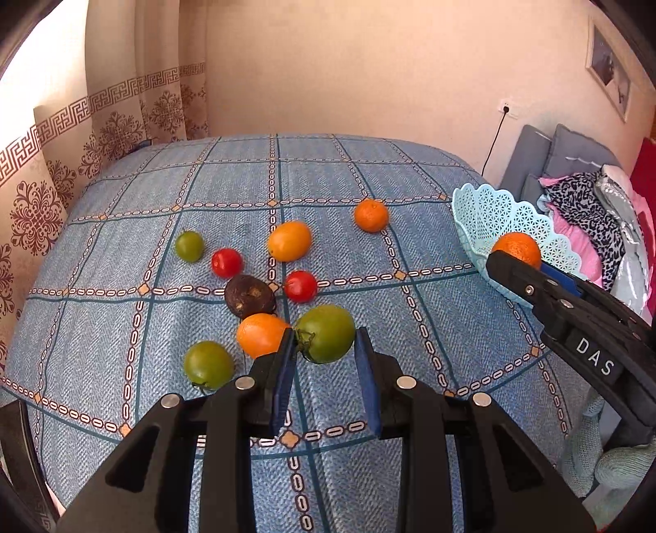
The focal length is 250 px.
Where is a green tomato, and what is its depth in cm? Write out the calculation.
Position in the image: (326, 330)
Endpoints: (319, 305), (333, 361)
Apparent size = √((333 − 319)² + (361 − 305)²) = 58 px
Actual size ≈ 2.7 cm
Distance from the camera = focal length × actual size / apparent size = 250 × 2.7 / 58 = 11.6 cm
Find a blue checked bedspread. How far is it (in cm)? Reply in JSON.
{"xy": [317, 470], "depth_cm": 12.8}
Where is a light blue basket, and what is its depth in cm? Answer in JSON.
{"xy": [486, 213], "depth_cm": 30.6}
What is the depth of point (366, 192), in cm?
34.1
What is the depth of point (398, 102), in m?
0.948
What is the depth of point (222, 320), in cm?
19.5
